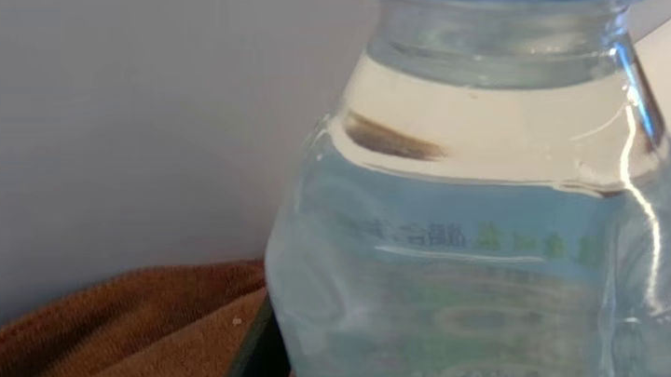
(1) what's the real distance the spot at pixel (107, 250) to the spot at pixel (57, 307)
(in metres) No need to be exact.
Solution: About 0.03 m, straight-line.
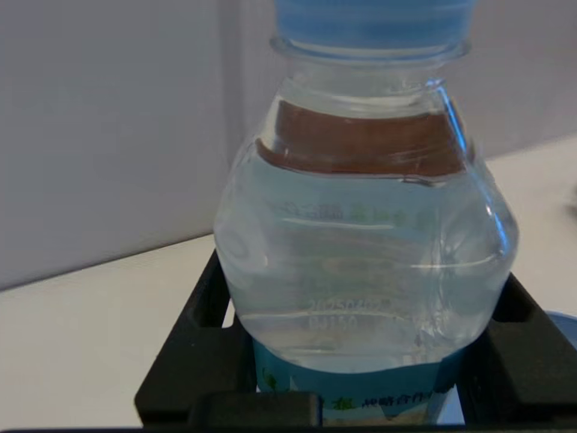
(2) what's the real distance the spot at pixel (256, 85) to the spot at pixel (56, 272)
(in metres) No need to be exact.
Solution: About 0.22 m, straight-line.
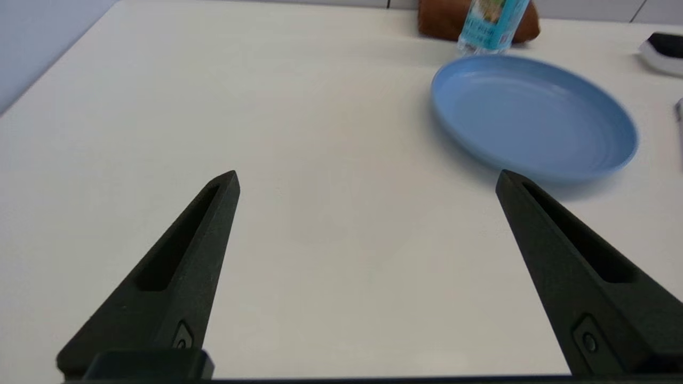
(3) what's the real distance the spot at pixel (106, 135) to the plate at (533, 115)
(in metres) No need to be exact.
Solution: About 0.44 m, straight-line.
